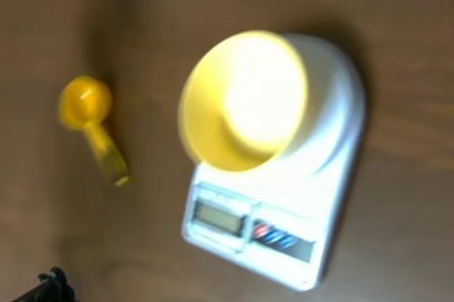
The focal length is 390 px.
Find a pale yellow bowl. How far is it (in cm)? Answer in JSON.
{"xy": [244, 94], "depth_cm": 36.8}
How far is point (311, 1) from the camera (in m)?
0.396
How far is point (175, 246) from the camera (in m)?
0.434
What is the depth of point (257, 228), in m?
0.365
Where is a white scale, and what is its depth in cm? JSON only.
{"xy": [263, 211], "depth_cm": 36.3}
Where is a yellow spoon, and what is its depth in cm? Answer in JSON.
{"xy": [87, 98], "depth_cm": 50.8}
